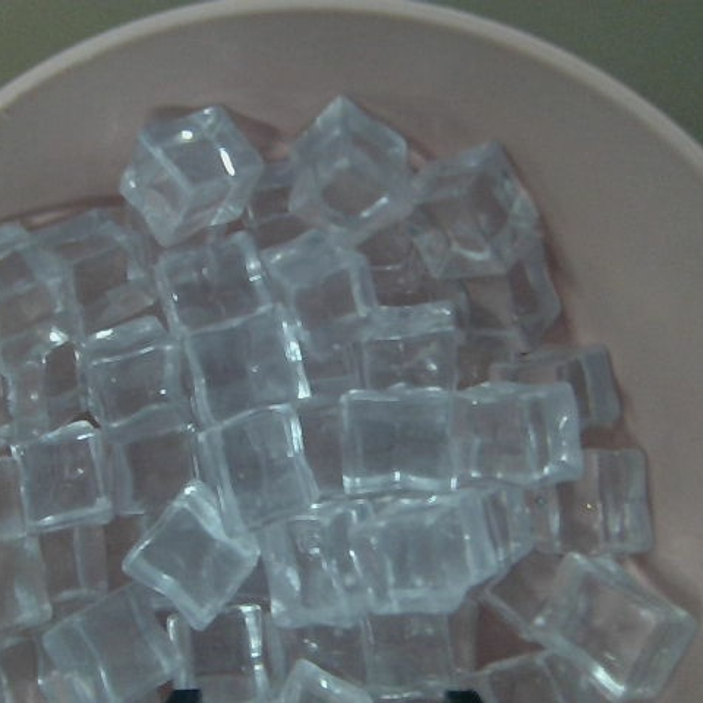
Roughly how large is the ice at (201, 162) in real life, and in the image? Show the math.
Physical span: about 2.9 cm
Opposite edges: (140, 210), (240, 134)
Apparent span = sqrt((240 - 140)^2 + (210 - 134)^2) = 126 px
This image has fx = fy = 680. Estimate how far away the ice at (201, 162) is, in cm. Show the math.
Depth = focal length * physical span / apparent span = 680 * 2.9 / 126 = 15.7 cm
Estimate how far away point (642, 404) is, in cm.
16.1
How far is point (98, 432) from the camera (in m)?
0.162
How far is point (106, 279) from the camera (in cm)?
15.8
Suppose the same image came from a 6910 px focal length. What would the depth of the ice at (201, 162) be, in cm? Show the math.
Depth = focal length * physical span / apparent span = 6910 * 2.9 / 126 = 159.0 cm
